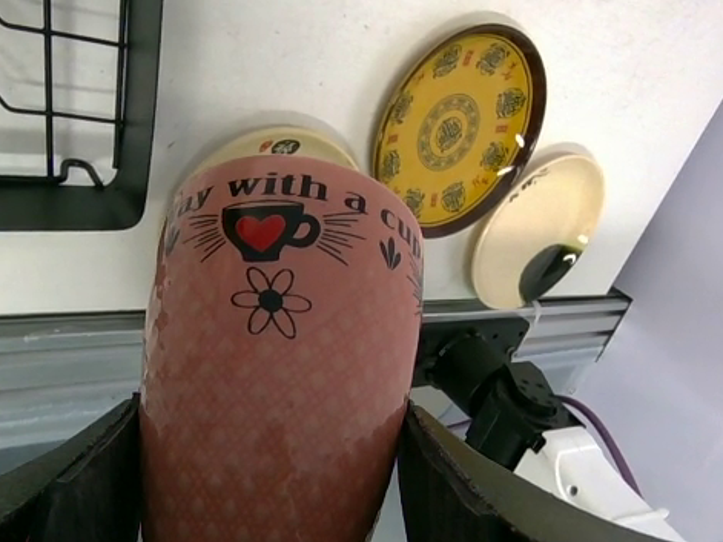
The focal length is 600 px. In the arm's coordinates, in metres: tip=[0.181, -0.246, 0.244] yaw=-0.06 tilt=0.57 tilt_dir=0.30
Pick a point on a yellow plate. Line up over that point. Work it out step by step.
Yellow plate: pixel (461, 123)
Where the gripper would land: (276, 413)
Error right in the image ≈ 0.269 m
Error up in the image ≈ -0.043 m (as if seen from straight overhead; perspective puts the point's pixel above the landing spot)
Image right, in the arm's axes = (cos(yaw), sin(yaw)) = (cos(-0.06), sin(-0.06)) = (0.998, -0.060)
Image up, in the arm's axes = (-sin(yaw), cos(yaw)) = (0.060, 0.998)
Move = error right * image right + error up * image up = 0.269 * (0.998, -0.060) + (-0.043) * (0.060, 0.998) = (0.266, -0.059) m
New position = tip + move = (0.181, -0.246) + (0.266, -0.059) = (0.447, -0.305) m
Distance to move = sqrt(0.266^2 + (-0.059)^2) = 0.272 m
Lined up already (within 0.02 m)? 0.272 >= 0.02, so no
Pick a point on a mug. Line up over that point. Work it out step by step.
Mug: pixel (283, 323)
Where the gripper would land: (276, 413)
Error right in the image ≈ -0.003 m
Error up in the image ≈ 0.037 m
Image right, in the arm's axes = (cos(yaw), sin(yaw)) = (cos(-0.06), sin(-0.06)) = (0.998, -0.060)
Image up, in the arm's axes = (-sin(yaw), cos(yaw)) = (0.060, 0.998)
Move = error right * image right + error up * image up = -0.003 * (0.998, -0.060) + 0.037 * (0.060, 0.998) = (-0.001, 0.037) m
New position = tip + move = (0.181, -0.246) + (-0.001, 0.037) = (0.180, -0.209) m
Distance to move = sqrt((-0.001)^2 + 0.037^2) = 0.037 m
Lined up already (within 0.02 m)? 0.037 >= 0.02, so no
